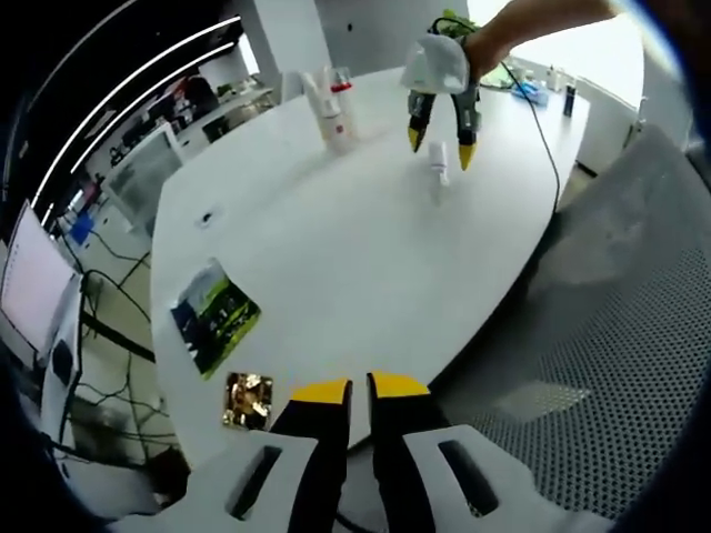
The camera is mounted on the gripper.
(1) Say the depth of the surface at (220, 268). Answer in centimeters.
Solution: 30cm.
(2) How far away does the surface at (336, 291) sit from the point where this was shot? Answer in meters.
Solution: About 0.25m from the camera.
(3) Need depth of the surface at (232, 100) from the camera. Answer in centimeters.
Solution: 235cm, roughly.
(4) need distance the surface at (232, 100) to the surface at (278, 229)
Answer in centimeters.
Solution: Looks like 349cm.
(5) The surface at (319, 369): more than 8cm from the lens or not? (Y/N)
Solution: Y.
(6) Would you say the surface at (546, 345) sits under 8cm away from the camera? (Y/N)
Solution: N.
